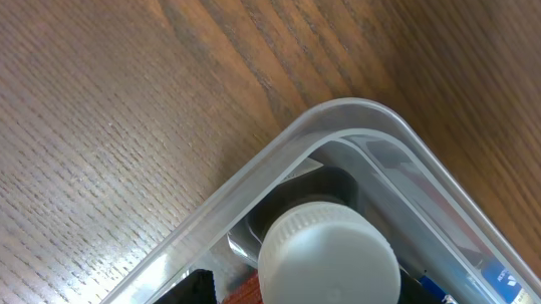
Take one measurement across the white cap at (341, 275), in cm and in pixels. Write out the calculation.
Physical span: about 3.1 cm
Edge pixels: (259, 275), (399, 275)
Span in the image = 399 - 259 = 140 px
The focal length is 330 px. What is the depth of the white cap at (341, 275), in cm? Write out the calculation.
Distance from the camera = focal length * physical span / span in the image = 330 * 3.1 / 140 = 7.3 cm
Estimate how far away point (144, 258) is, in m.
0.175
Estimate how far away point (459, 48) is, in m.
0.182
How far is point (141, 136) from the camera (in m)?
0.167
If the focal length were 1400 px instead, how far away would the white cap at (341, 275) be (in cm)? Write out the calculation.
Distance from the camera = focal length * physical span / span in the image = 1400 * 3.1 / 140 = 31.0 cm
